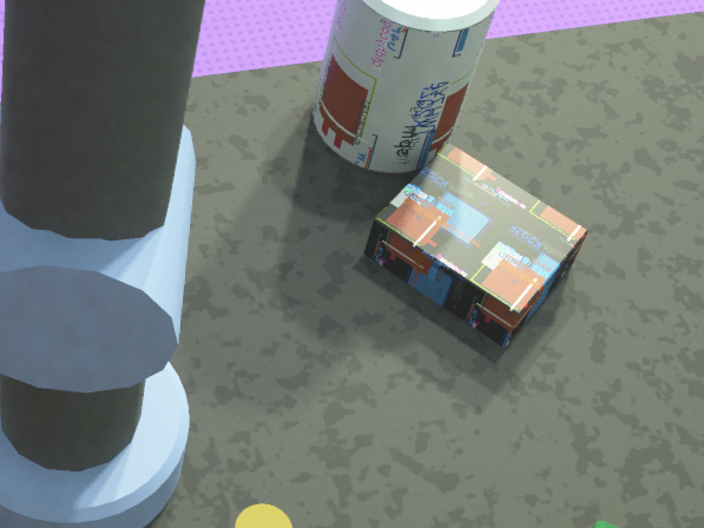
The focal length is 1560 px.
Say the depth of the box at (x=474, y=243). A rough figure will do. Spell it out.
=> seventy-four centimetres
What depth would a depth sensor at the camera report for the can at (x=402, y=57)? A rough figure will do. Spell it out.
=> seventy-two centimetres
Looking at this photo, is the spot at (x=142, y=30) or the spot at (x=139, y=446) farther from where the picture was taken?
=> the spot at (x=139, y=446)
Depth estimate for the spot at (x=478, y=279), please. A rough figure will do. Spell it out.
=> seventy-three centimetres
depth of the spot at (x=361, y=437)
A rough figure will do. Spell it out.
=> seventy centimetres
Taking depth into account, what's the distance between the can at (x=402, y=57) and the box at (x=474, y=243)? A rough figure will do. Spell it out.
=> nine centimetres
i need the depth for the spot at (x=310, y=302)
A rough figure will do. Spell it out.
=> seventy-four centimetres
